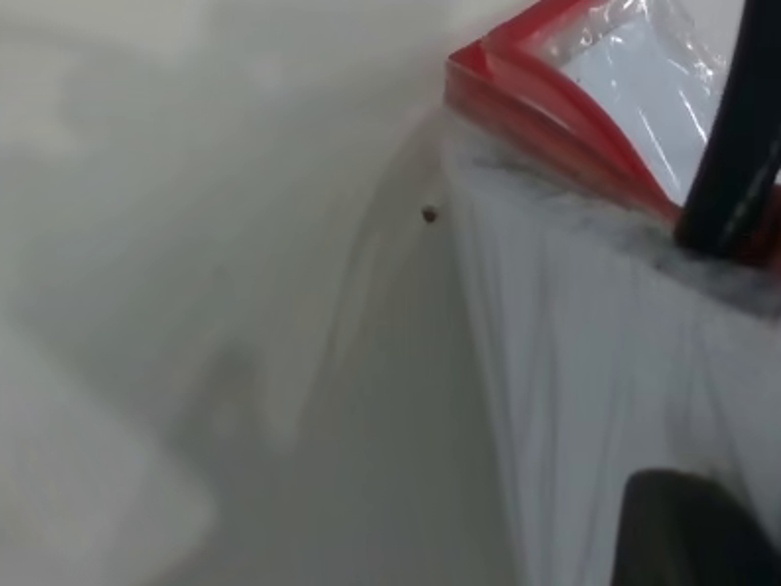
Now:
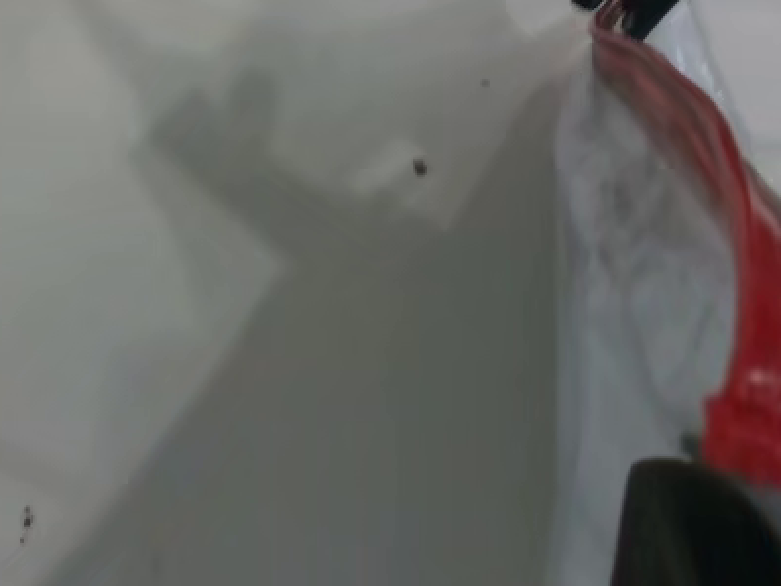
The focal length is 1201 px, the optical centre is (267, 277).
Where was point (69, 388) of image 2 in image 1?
[66, 500]
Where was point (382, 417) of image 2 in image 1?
[402, 498]
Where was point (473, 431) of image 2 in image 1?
[500, 503]
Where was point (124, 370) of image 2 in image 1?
[124, 475]
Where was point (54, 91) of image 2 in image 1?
[33, 179]
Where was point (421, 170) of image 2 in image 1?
[428, 222]
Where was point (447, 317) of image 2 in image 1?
[465, 381]
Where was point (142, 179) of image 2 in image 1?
[132, 265]
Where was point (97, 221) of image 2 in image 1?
[86, 315]
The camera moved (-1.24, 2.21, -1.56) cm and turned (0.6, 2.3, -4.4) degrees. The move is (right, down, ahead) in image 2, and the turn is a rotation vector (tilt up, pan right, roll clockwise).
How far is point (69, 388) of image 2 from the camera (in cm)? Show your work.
In image 1: (66, 500)
Lens distortion: small
Without the rotation = (66, 500) rotated by (-0.6, -2.3, 4.4) degrees = (-2, 497)
Shift in y = 497 − 388 = 109 px
Pixels from centre = 497 − 277 = 220 px
Depth = (focal length × move down − pixels from centre × move ahead) ÷ shift = (1201 × 2.21 − 220 × (-1.56)) ÷ 109 = (2654.21 − (-343.2)) ÷ 109 = 2997.41 ÷ 109 = 27.5 cm
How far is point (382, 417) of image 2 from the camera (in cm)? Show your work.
In image 1: (402, 498)
Lens distortion: small
Without the rotation = (402, 498) rotated by (-0.6, -2.3, 4.4) degrees = (336, 518)
Shift in y = 518 − 417 = 101 px
Pixels from centre = 518 − 277 = 241 px
Depth = (focal length × move down − pixels from centre × move ahead) ÷ shift = (1201 × 2.21 − 241 × (-1.56)) ÷ 101 = (2654.21 − (-375.96)) ÷ 101 = 3030.17 ÷ 101 = 30.0 cm
